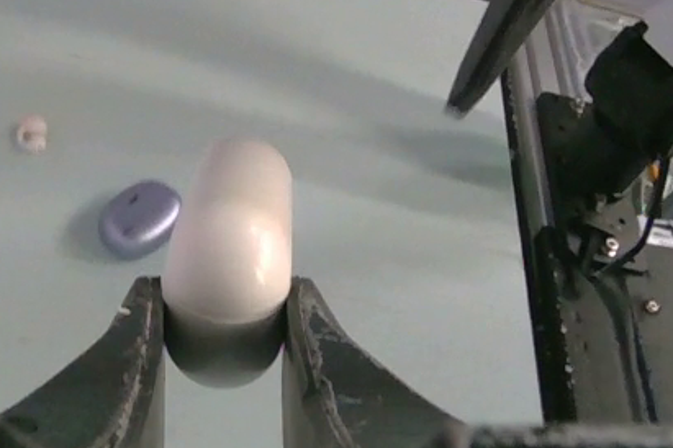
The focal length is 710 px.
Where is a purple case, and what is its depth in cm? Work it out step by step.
Pixel: (138, 219)
Edges: (109, 249), (170, 188)
Apparent size = sqrt((170 - 109)**2 + (249 - 188)**2) = 86 px
Real size ~ 6.1 cm
Distance from the camera = focal length * real size / apparent size = 710 * 6.1 / 86 = 50.4 cm
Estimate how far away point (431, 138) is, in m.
0.627
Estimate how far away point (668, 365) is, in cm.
51.3
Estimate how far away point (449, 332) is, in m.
0.503
